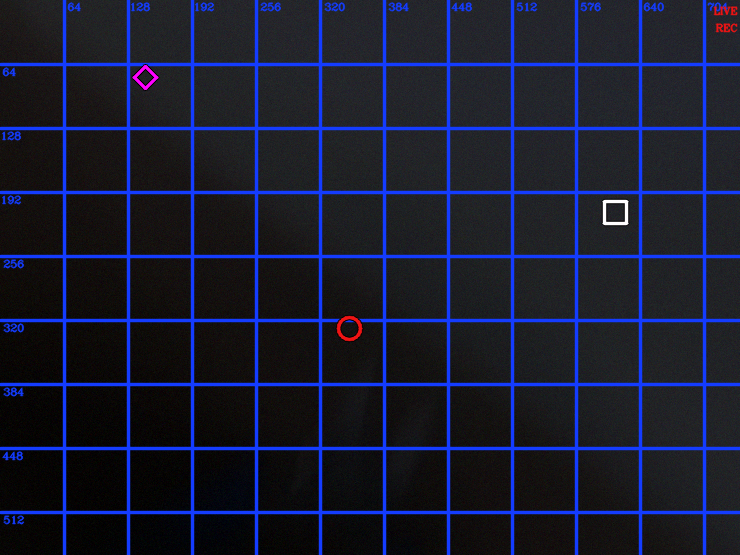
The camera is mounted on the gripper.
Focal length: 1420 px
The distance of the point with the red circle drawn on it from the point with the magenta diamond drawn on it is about seventeen centimetres.
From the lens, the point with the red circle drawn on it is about thirty-three centimetres away.
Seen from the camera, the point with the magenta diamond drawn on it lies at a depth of forty-seven centimetres.
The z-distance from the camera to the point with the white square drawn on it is forty-three centimetres.
